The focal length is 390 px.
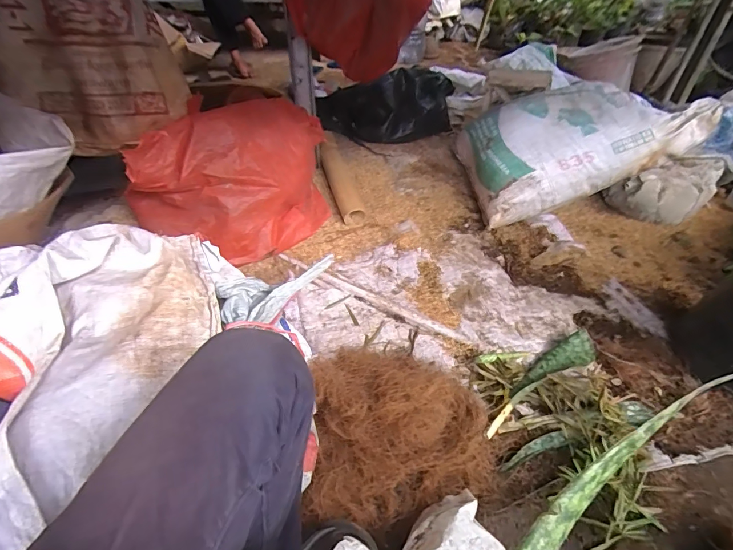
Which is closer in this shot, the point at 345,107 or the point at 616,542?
the point at 616,542

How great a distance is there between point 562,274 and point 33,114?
1.312m

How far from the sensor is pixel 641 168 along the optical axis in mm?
1199

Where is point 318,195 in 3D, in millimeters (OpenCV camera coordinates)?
(-161, -263, 1312)

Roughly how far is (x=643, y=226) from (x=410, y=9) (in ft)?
3.308

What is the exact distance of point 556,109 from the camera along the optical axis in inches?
48.29

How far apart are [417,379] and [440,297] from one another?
32.8cm

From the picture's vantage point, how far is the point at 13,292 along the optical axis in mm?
662

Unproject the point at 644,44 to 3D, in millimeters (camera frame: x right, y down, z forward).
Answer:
(1187, -982, 1681)

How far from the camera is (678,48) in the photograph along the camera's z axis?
1.572 metres

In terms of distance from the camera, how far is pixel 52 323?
0.654 m

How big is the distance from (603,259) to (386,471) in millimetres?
911

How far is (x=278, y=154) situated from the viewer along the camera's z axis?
3.483ft

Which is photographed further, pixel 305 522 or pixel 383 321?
pixel 383 321

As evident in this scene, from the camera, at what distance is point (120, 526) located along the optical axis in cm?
32.7

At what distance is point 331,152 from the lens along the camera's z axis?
4.703 feet

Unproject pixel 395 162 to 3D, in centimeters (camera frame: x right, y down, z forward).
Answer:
(11.2, -43.7, 152.7)

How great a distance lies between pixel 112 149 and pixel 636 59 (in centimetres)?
202.3

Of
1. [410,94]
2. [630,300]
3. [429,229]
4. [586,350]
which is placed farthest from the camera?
[410,94]

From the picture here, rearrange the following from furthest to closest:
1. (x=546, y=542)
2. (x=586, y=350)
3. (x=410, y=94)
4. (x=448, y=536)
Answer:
(x=410, y=94) > (x=586, y=350) > (x=448, y=536) > (x=546, y=542)

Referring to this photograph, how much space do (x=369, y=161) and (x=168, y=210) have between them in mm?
772

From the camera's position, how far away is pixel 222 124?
96.1cm

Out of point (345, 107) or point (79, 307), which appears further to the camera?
point (345, 107)
